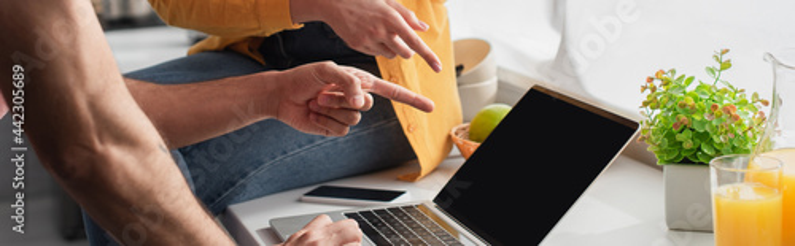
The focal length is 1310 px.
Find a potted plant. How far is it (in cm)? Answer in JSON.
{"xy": [697, 135], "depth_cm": 156.6}
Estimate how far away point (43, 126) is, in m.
1.226
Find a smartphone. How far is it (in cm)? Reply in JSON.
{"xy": [350, 196], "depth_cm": 181.6}
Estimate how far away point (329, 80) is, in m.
1.686
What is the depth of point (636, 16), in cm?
187.7
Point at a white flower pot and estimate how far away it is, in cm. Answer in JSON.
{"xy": [687, 197], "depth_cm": 159.1}
